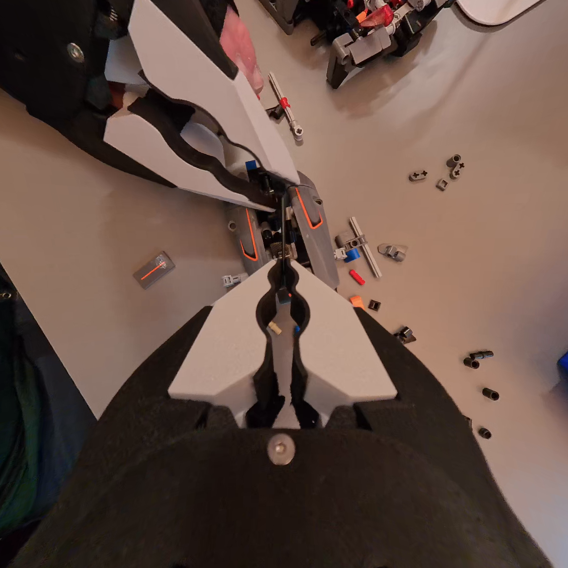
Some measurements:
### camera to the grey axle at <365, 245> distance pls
Approx. 7.9 in.

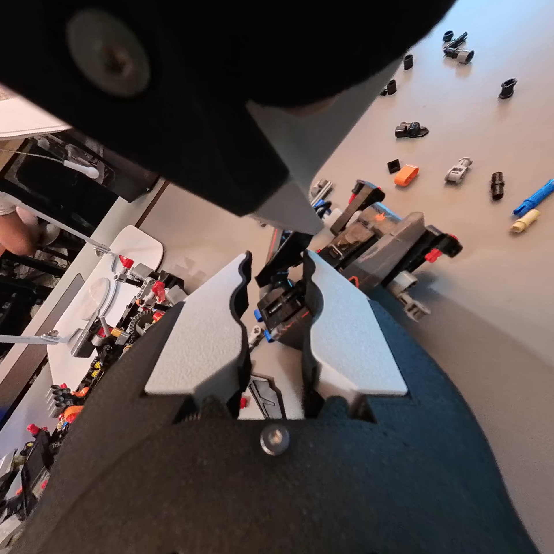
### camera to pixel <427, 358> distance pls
Approx. 2.8 in.

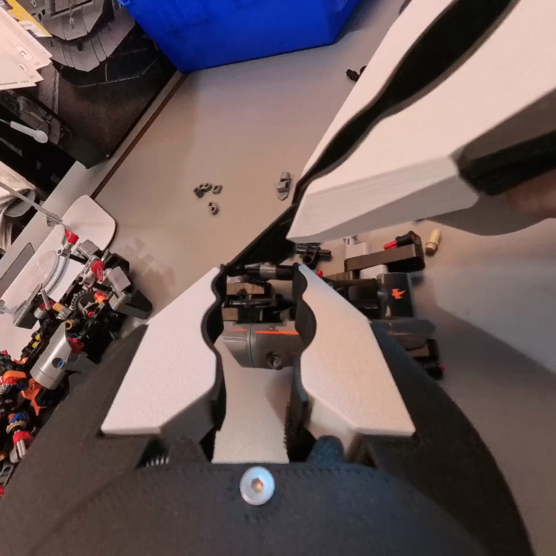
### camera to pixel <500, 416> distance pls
Approx. 4.6 in.

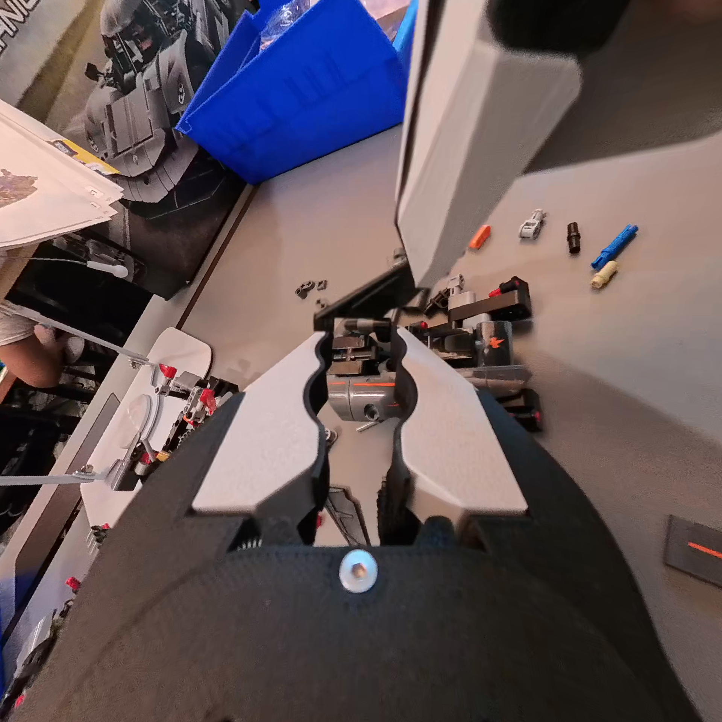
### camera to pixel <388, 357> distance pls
Approx. 5.7 in.

